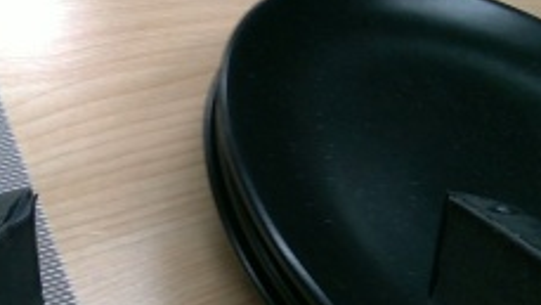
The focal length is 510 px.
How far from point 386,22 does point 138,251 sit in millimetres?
149

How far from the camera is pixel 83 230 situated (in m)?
0.160

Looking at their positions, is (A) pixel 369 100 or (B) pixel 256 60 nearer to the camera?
(B) pixel 256 60

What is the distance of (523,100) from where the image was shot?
249mm

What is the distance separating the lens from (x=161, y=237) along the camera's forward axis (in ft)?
0.554

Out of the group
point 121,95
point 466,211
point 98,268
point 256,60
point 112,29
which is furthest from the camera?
point 112,29

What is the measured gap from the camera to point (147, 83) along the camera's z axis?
0.216 m

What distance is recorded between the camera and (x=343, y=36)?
22.5cm

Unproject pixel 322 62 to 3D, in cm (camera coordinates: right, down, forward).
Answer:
(2.0, -3.5, 21.3)

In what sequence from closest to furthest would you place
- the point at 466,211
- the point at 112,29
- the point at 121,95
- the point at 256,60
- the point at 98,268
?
the point at 466,211, the point at 98,268, the point at 256,60, the point at 121,95, the point at 112,29

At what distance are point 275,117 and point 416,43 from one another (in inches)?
3.77

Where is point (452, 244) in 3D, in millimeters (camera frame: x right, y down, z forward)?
(32, 17, 97)

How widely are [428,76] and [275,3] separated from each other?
82 millimetres

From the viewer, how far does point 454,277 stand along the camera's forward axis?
9.6cm

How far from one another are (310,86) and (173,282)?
0.092m

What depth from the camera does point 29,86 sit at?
0.630 ft

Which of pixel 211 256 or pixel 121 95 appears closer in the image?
pixel 211 256

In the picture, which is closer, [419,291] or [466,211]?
[466,211]

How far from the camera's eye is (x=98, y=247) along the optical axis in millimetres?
158

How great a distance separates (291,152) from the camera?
0.177m

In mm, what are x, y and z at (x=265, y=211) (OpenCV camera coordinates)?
(-2, 15, 129)

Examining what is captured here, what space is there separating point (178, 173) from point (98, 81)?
5.5 cm
